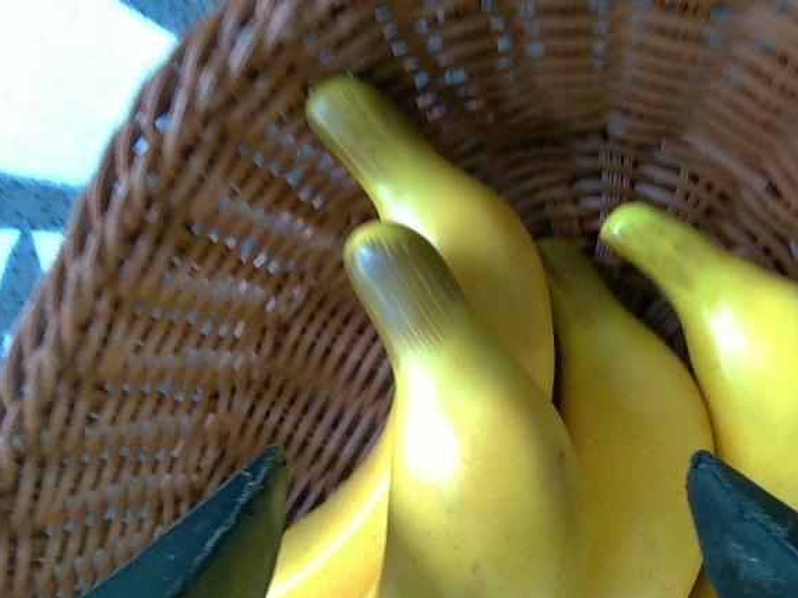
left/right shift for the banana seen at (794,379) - right: 70 millimeters
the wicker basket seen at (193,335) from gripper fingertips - 99 millimeters
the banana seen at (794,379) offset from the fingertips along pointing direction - 26 millimeters
